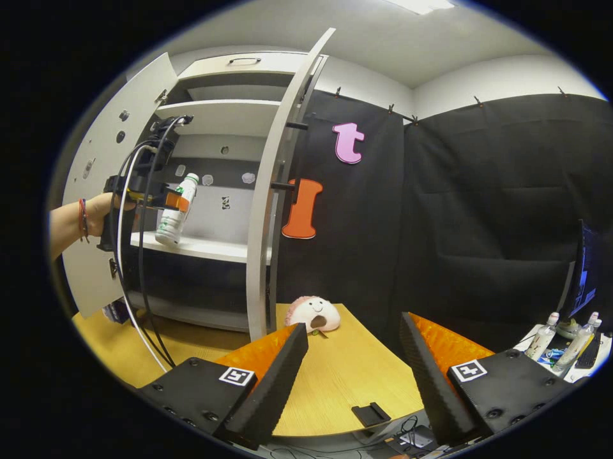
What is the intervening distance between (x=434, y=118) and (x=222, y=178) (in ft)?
4.05

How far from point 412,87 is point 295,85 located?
259.5 centimetres

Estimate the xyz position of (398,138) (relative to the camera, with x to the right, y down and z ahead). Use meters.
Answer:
(0.534, -0.649, 1.059)

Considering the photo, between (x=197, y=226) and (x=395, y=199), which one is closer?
(x=197, y=226)

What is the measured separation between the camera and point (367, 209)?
1021 mm

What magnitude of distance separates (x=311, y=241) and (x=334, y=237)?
12.0 centimetres

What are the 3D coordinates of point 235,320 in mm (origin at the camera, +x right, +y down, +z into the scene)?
(-215, 286, 507)

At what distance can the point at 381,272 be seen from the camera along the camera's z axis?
3.410 ft

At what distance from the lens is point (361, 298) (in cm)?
102.7

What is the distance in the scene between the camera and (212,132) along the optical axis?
66.8 centimetres

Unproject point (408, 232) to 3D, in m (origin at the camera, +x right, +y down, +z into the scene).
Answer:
(0.560, 0.016, 1.025)

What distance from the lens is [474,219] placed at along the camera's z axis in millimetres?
725

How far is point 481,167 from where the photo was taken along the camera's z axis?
668mm

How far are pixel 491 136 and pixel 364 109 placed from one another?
0.78 m

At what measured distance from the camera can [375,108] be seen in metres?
1.07

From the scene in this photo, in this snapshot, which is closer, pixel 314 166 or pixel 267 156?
pixel 267 156

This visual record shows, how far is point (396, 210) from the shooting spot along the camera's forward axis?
3.453 ft

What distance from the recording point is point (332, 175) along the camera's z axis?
98.7 centimetres

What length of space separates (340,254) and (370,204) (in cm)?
33.2

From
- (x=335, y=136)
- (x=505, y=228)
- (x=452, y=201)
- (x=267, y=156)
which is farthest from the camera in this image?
(x=335, y=136)

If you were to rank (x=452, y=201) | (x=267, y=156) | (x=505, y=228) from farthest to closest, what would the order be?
(x=452, y=201), (x=505, y=228), (x=267, y=156)

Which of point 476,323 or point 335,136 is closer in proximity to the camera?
point 476,323

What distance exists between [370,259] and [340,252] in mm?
173
